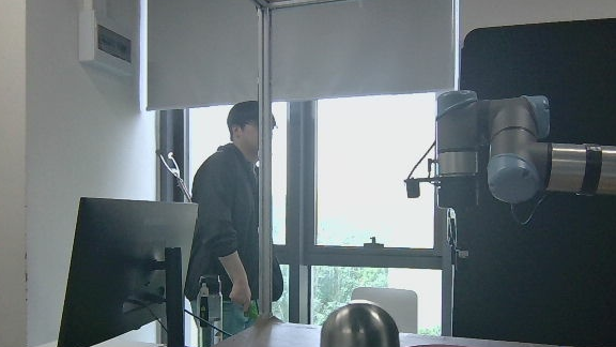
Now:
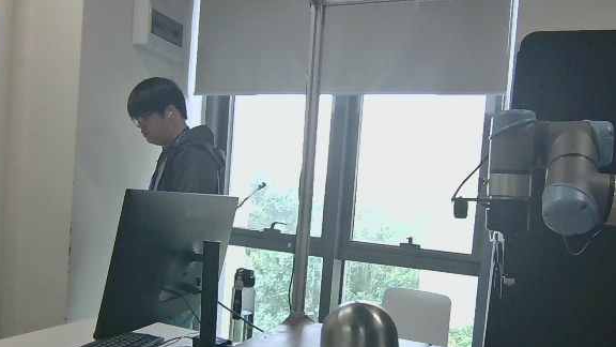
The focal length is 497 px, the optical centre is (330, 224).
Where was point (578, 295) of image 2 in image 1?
[536, 276]
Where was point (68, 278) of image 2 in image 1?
[27, 305]
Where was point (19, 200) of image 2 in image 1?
out of view
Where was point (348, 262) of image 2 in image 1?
[314, 267]
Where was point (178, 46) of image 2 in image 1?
[126, 62]
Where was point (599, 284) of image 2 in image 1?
[555, 264]
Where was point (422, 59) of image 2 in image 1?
[371, 61]
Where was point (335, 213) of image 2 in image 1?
[297, 219]
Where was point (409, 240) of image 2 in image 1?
[372, 240]
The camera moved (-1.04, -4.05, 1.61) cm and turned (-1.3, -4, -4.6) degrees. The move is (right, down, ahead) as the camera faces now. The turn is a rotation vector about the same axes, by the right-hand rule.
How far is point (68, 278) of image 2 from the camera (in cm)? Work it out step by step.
Same point in image 1: (27, 305)
Lens distortion: small
Corrected for the turn = (27, 305) rotated by (1.3, 4, 4.6) degrees = (69, 268)
Parallax in y = 268 - 278 = -10 px
Pixels from centre = 268 - 224 = 44 px
Depth = (focal length * move down - pixels from centre * move ahead) / parallax = (497 * (-4.05) - 44 * 1.61) / (-10) = (-2012.85 - 70.84) / (-10) = -2083.69 / (-10) = 208.4 cm
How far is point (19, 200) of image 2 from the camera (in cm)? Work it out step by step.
Same point in image 1: out of view, so can't triangulate
Depth by eye ≈ 216.5 cm
